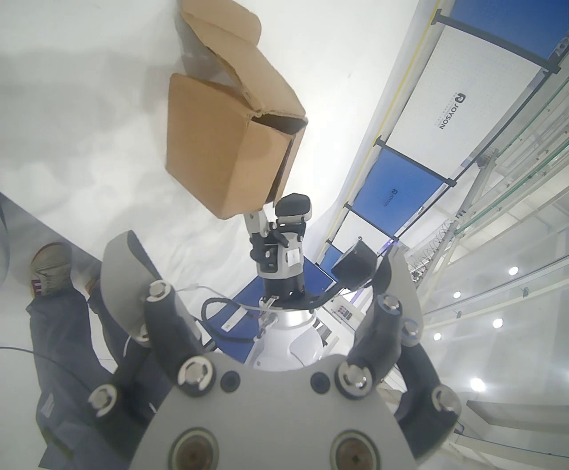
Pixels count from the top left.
Who's farther from the camera here, the spot at (130, 211) or the spot at (92, 54)?
Probably the spot at (130, 211).

please estimate depth for the spot at (394, 18)
Approximately 31 cm.

For this image, determine the depth of the spot at (113, 39).
Estimated at 11 cm.

Order the spot at (43, 190) and the spot at (406, 114) by distance to the camera: which is closest?
The spot at (43, 190) is closer.

Depth reading at the spot at (306, 273)?
74 cm from the camera.

If you measured straight from the spot at (306, 273) to the spot at (92, 54) with a ruler, what would you get?
Roughly 71 cm in a straight line.

